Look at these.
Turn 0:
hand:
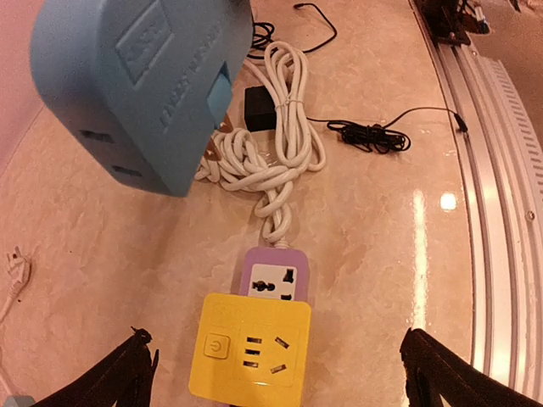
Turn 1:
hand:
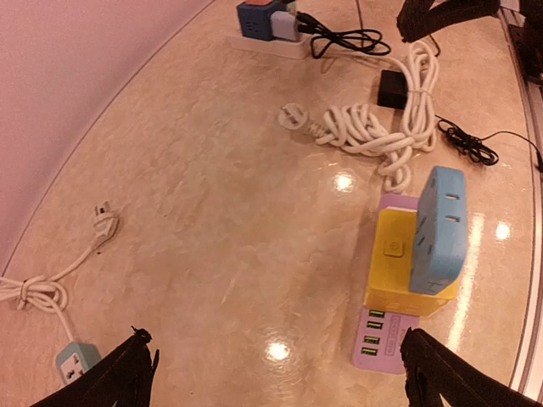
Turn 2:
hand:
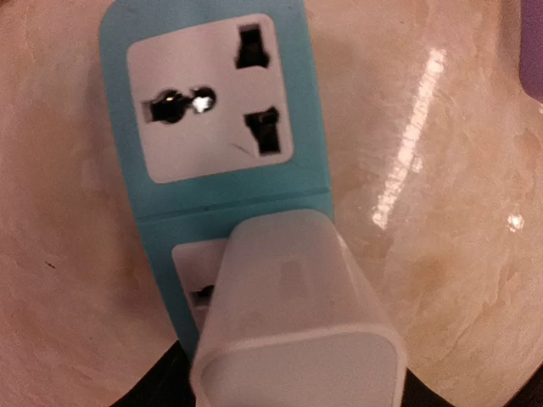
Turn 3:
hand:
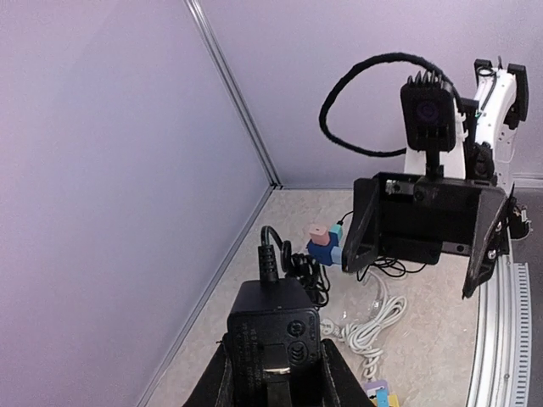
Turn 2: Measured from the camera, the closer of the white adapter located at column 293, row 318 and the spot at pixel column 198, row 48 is the white adapter located at column 293, row 318.
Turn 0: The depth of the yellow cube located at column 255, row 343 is 14 cm.
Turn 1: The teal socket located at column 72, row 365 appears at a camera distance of 24 cm.
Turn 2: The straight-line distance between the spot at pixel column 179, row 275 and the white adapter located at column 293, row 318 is 4 cm.
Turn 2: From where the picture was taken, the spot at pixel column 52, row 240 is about 10 cm away.
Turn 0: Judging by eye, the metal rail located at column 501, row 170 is 26 cm from the camera.
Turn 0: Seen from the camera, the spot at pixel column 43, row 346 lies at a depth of 24 cm.
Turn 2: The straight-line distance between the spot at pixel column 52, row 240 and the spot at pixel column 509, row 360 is 27 cm.
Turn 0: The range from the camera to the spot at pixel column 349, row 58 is 37 cm.
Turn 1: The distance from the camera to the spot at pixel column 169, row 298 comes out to 30 cm.
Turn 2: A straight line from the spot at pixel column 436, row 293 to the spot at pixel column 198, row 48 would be 13 cm long.
